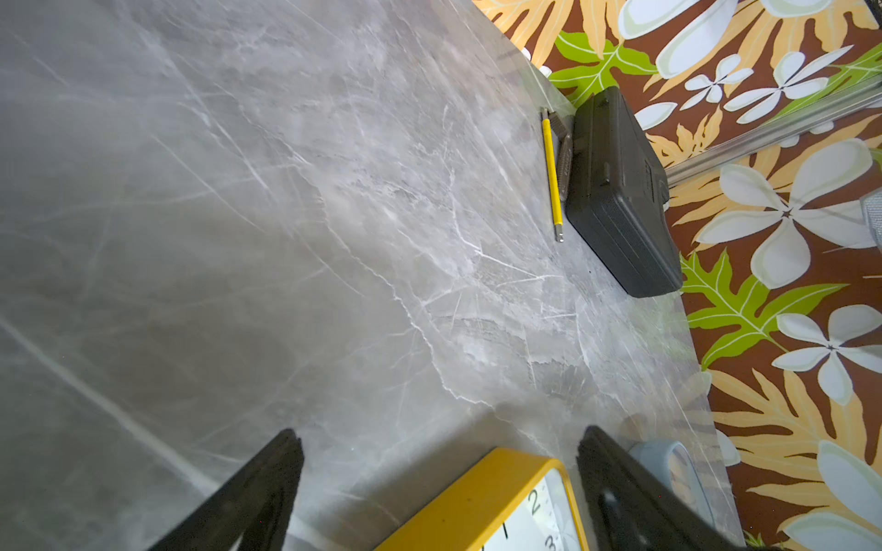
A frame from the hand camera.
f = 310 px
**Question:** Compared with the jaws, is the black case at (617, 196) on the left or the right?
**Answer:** right

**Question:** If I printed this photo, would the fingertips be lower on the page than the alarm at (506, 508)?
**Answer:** no

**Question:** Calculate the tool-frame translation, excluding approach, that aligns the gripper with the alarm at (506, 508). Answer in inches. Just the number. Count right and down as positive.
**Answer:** +1.3, +3.0

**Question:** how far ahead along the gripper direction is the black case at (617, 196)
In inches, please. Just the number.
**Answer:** 10.6

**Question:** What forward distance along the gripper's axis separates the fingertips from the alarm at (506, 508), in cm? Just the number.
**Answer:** 2.4

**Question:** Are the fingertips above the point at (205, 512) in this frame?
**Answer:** yes

